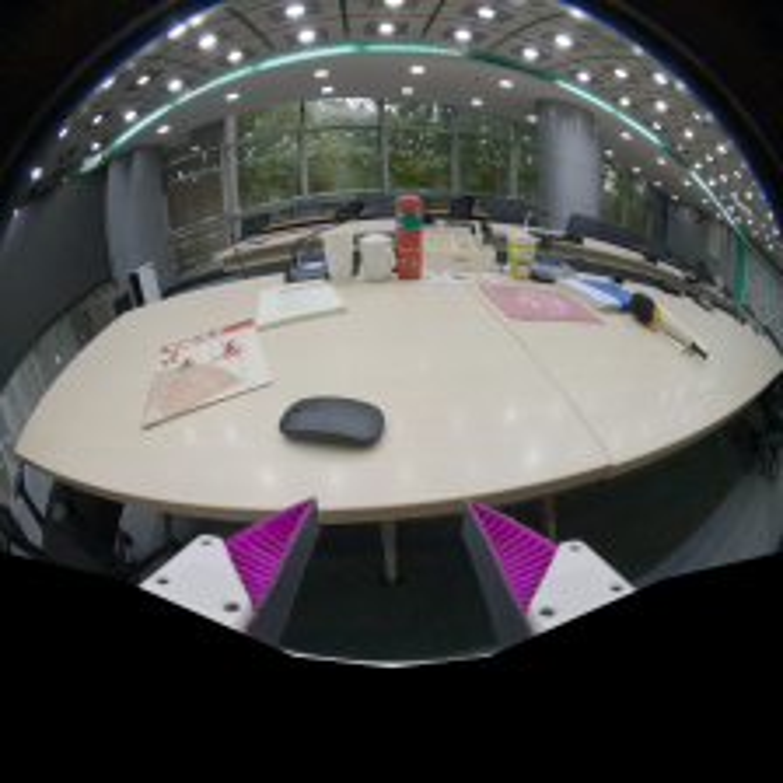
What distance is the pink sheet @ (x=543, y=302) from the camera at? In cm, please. 63.6 centimeters.
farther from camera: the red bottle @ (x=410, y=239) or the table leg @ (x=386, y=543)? The table leg.
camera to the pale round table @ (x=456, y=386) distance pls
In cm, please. 37.7 centimeters.
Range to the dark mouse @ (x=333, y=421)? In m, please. 0.300 meters.
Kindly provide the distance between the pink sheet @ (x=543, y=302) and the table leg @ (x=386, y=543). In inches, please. 30.7 inches.
